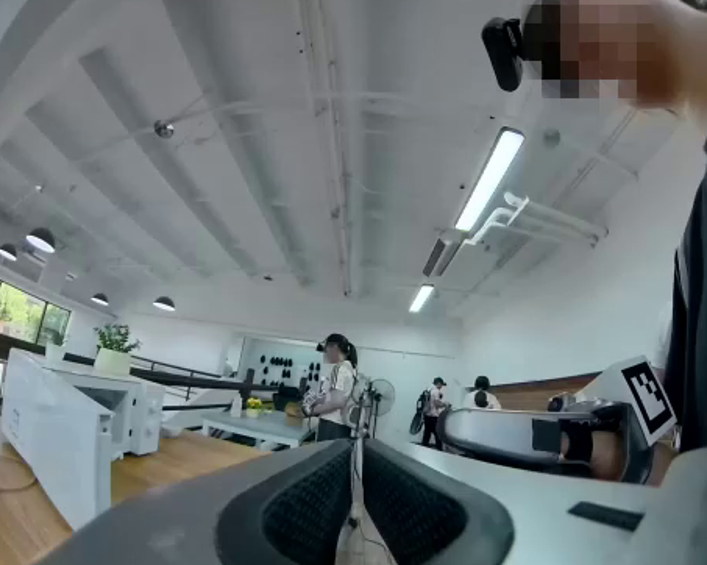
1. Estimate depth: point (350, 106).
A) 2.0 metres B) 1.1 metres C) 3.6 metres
A
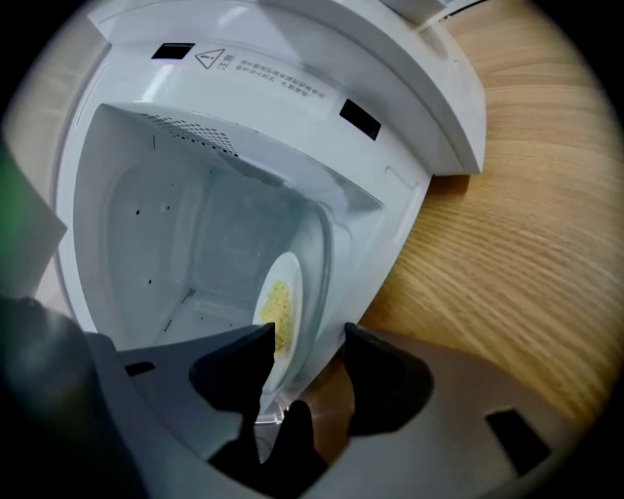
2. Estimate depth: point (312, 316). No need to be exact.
0.1 metres.
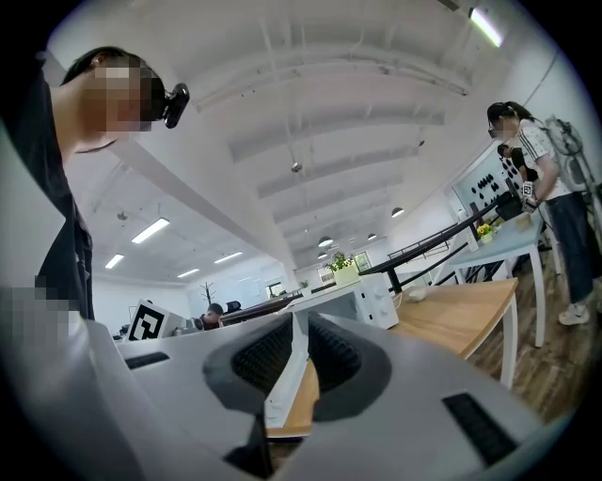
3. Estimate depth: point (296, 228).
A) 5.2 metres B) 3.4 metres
A
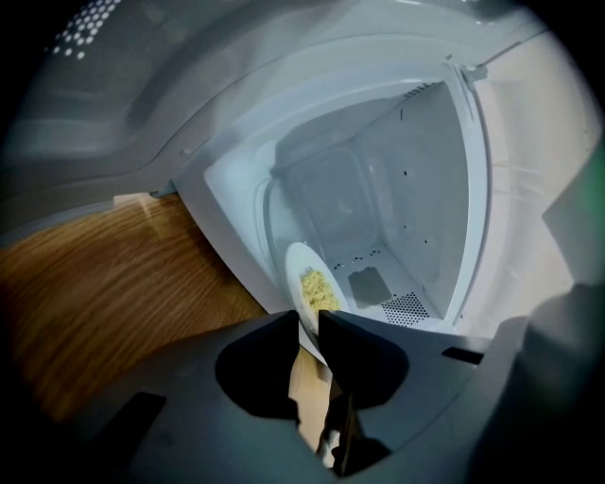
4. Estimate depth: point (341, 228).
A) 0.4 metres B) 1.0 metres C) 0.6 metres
A
